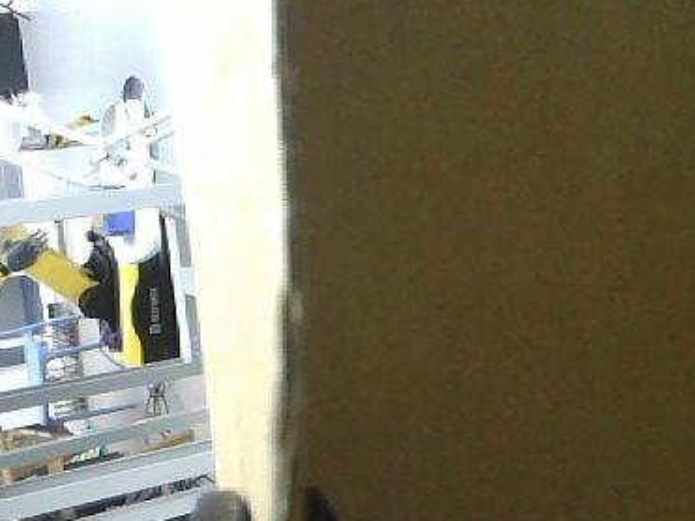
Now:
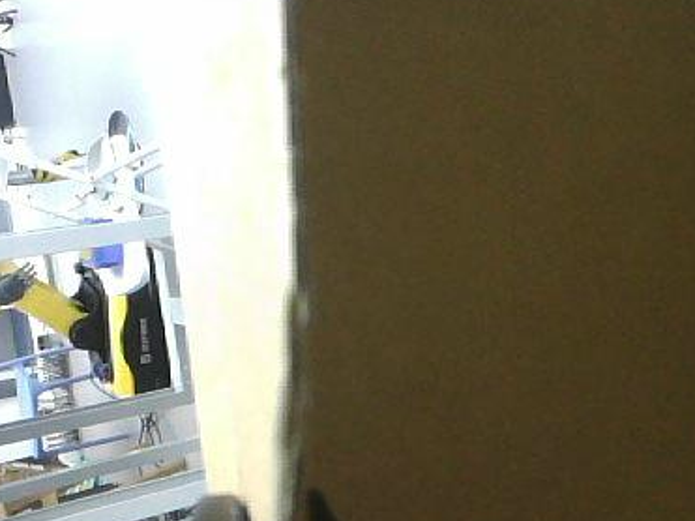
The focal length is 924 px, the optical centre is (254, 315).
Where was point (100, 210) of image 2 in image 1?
[112, 177]
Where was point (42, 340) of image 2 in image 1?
[52, 308]
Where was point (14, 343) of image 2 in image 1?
[23, 311]
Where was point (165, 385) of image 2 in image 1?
[175, 355]
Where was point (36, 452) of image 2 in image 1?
[43, 419]
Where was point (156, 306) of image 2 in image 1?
[167, 275]
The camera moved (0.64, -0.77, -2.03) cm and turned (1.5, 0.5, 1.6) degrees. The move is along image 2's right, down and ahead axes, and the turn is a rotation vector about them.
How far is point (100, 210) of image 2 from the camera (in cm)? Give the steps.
In image 1: (112, 177)
Lens distortion: small
With the camera's turn undone = (112, 177) rotated by (-1.5, -0.5, -1.6) degrees = (101, 206)
Shift in y = 206 - 210 = -4 px, too small to triangulate
Depth by eye ≈ 261.1 cm
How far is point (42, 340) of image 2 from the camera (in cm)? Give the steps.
In image 1: (52, 308)
Lens distortion: small
With the camera's turn undone = (52, 308) rotated by (-1.5, -0.5, -1.6) degrees = (44, 338)
Shift in x = 44 - 42 = 2 px, too small to triangulate
Depth by eye ≈ 480.8 cm
